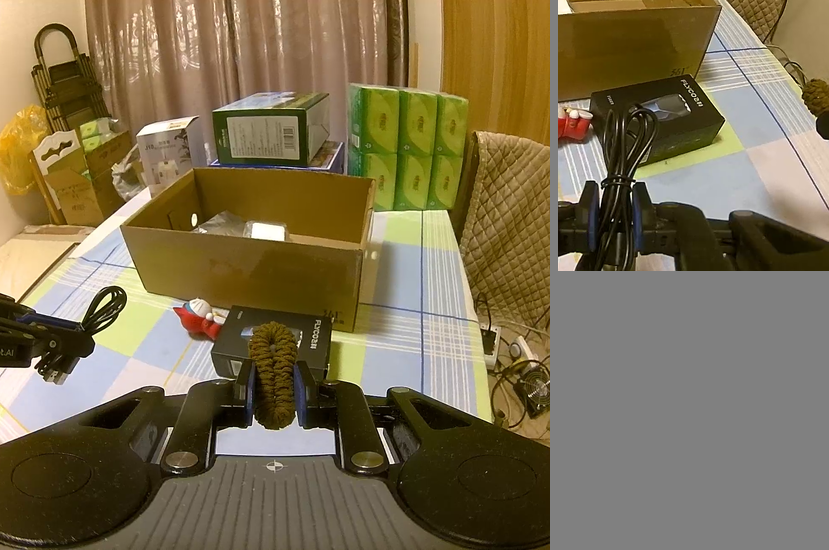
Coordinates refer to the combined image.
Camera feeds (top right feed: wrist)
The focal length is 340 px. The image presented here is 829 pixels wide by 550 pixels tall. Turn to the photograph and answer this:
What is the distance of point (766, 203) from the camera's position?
1.237ft

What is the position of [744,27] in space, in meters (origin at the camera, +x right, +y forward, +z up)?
(0.096, 0.587, 0.189)

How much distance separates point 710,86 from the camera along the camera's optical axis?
1.535 ft

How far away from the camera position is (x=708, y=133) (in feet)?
1.225

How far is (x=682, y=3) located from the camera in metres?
0.429

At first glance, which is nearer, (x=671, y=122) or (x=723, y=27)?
(x=671, y=122)

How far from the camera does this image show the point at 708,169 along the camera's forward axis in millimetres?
382

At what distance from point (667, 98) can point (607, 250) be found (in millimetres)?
253

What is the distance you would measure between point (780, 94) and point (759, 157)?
0.437 ft

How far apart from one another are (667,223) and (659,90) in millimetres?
281

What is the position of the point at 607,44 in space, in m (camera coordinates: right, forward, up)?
(-0.086, 0.328, 0.092)

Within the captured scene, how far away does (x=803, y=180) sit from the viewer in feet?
1.356

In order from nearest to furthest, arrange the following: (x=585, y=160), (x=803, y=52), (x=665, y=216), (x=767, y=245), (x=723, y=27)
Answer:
(x=767, y=245)
(x=665, y=216)
(x=585, y=160)
(x=723, y=27)
(x=803, y=52)

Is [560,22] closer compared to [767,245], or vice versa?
[767,245]

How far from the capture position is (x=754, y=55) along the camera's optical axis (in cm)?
54.5

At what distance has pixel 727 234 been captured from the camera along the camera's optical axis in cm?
10.0

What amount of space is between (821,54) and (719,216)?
2.761ft
